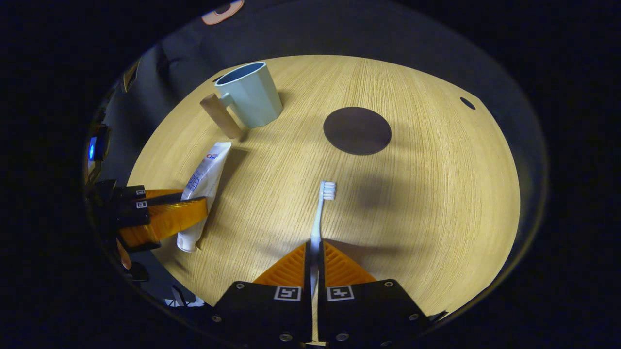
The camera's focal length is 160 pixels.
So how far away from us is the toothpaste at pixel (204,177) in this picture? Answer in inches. The camera is 5.3 in from the toothpaste at pixel (204,177).
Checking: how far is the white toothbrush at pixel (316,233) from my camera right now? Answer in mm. Close to 133 mm.
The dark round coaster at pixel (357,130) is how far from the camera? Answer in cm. I'd say 17.5 cm.
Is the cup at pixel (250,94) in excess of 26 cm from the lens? no
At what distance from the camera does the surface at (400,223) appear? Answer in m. It's roughly 0.127 m from the lens.
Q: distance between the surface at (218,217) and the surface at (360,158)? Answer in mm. About 178 mm, straight-line.
